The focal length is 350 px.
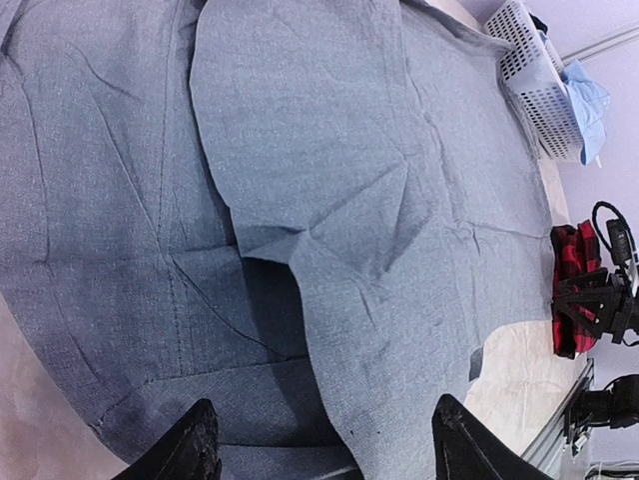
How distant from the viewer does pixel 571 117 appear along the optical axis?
465mm

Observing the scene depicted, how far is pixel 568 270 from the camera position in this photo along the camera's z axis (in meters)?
0.429

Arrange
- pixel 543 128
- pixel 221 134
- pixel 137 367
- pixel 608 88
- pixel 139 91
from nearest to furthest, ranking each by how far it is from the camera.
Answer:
1. pixel 137 367
2. pixel 139 91
3. pixel 221 134
4. pixel 543 128
5. pixel 608 88

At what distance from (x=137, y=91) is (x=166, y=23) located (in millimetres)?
50

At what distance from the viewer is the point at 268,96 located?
184mm

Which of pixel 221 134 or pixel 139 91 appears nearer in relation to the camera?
pixel 139 91

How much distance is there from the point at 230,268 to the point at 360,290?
57mm

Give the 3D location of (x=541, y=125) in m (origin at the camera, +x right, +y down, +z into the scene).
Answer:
(0.398, -0.207, 0.526)

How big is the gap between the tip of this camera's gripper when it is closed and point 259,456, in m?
0.058

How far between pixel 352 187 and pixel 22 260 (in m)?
0.176

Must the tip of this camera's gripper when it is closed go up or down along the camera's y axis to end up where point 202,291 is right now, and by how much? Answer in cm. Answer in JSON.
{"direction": "up", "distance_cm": 3.0}

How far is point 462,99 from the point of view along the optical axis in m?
0.364

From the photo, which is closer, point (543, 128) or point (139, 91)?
point (139, 91)

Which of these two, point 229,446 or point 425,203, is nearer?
point 229,446

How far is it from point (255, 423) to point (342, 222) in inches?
4.55

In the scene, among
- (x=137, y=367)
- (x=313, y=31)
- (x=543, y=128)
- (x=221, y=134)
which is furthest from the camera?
(x=543, y=128)

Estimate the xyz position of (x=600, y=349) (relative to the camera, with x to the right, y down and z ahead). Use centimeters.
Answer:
(65.9, 25.6, 62.0)

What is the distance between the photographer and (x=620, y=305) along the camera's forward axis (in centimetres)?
31.1

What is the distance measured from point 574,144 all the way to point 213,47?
659mm

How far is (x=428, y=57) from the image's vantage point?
0.337 meters

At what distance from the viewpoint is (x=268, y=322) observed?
15.4cm

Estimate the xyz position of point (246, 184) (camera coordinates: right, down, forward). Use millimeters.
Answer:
(-36, -27, 165)

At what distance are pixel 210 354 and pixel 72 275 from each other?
0.064 metres

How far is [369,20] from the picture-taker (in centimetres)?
27.3

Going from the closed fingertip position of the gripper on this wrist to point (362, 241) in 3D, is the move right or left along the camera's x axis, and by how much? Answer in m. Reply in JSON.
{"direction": "right", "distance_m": 0.023}

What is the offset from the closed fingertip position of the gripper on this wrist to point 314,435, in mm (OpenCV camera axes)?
(-4, 39, 53)

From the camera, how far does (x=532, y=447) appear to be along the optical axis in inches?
13.07
